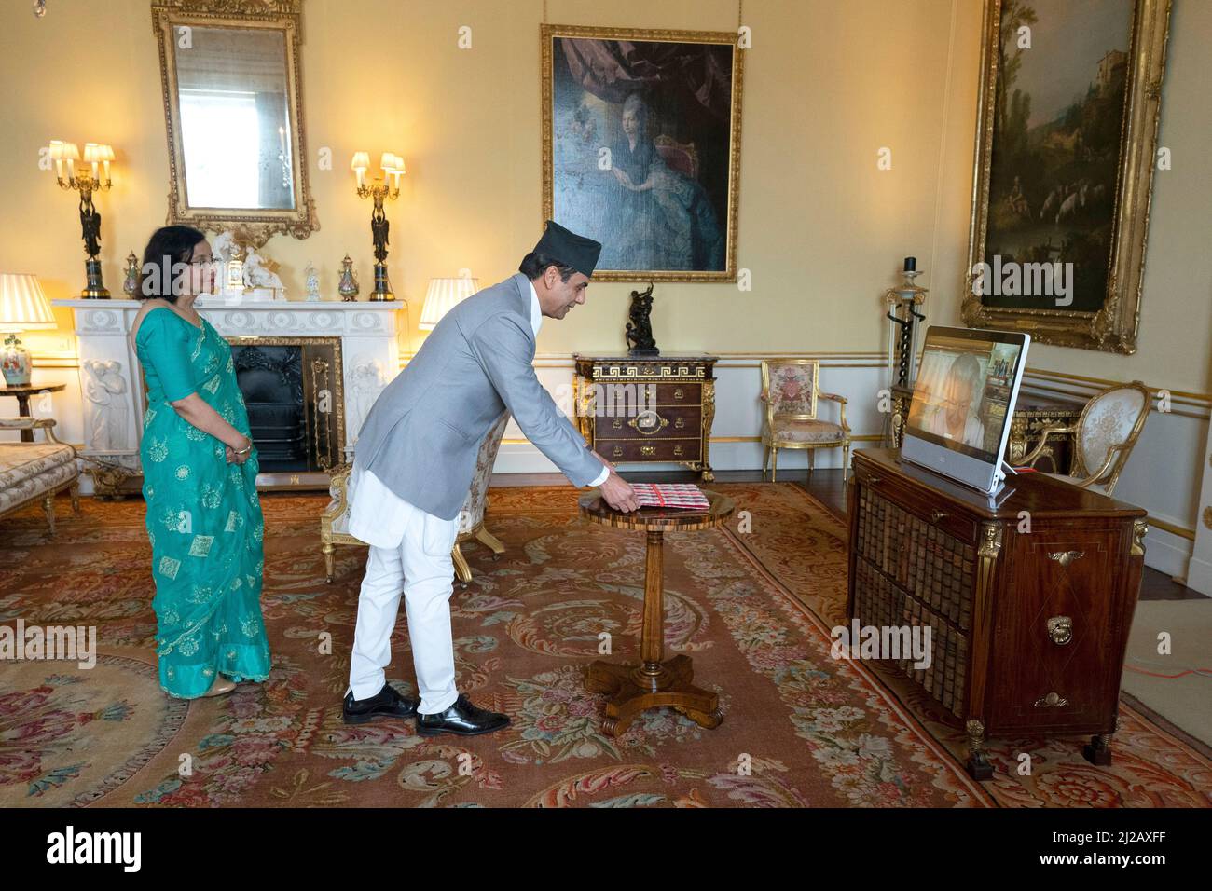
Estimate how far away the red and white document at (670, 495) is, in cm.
291.4
